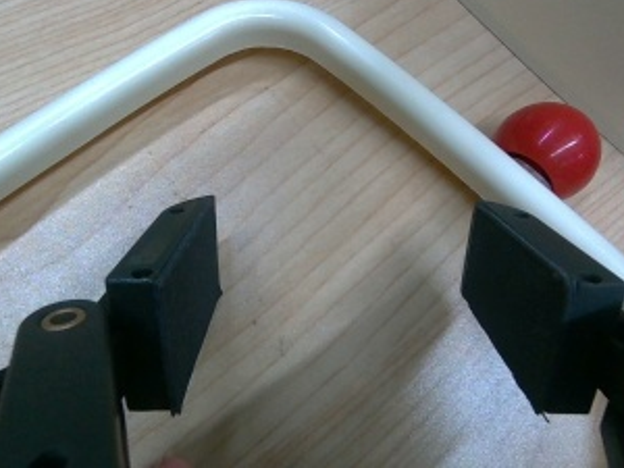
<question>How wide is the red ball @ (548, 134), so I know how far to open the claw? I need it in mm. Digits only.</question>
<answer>24</answer>
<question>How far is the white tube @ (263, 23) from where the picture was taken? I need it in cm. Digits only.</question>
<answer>11.4</answer>
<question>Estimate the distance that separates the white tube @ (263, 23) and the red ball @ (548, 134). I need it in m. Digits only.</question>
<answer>0.075</answer>
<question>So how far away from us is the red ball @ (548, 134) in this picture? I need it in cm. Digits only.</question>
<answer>10.7</answer>
